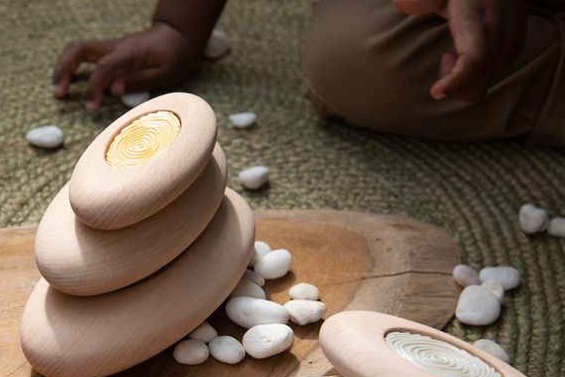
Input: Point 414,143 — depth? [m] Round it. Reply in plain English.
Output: The camera is separated from point 414,143 by 0.99 metres.
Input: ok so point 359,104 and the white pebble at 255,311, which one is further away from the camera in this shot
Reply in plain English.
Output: Between point 359,104 and the white pebble at 255,311, the more distant from the lens is point 359,104.
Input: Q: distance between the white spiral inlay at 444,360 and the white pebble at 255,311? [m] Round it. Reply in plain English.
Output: The white spiral inlay at 444,360 and the white pebble at 255,311 sit about 0.13 metres from each other.
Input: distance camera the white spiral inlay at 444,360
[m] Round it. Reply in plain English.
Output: The estimated depth of the white spiral inlay at 444,360 from the camera is 0.69 metres.
